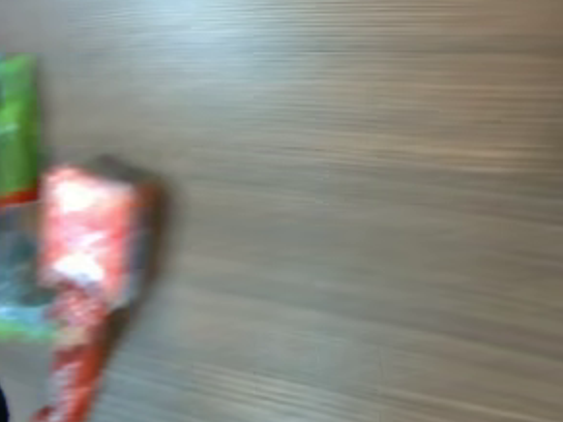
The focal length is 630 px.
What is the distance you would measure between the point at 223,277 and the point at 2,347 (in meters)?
0.202

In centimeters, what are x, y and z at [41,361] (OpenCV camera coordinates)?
(-16.3, 10.2, 44.0)

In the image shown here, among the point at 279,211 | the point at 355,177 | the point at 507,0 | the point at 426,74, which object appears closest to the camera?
the point at 507,0

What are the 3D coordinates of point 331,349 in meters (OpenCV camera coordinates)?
(0.027, 0.073, 0.335)

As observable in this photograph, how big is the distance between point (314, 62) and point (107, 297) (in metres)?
0.174

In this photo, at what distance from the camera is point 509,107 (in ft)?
0.863

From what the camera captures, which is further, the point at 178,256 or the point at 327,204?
the point at 178,256

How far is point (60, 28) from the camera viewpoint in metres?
0.358

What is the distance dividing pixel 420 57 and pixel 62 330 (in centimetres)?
26.3

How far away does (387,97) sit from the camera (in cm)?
28.5

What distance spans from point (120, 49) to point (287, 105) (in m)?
0.104

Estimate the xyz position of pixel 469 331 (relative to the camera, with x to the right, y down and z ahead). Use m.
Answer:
(0.090, 0.057, 0.298)

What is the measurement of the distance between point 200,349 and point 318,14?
7.99 inches

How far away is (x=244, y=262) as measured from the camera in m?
0.344

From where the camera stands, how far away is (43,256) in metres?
0.392

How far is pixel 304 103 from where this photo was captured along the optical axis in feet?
0.999

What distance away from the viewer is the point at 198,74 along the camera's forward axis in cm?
32.6

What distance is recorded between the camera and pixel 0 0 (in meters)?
0.373

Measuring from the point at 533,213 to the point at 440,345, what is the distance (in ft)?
0.264

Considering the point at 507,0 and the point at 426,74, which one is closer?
the point at 507,0

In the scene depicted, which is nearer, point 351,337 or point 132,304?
point 351,337

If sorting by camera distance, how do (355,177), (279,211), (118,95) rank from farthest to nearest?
(118,95)
(279,211)
(355,177)

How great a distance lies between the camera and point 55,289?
380 millimetres
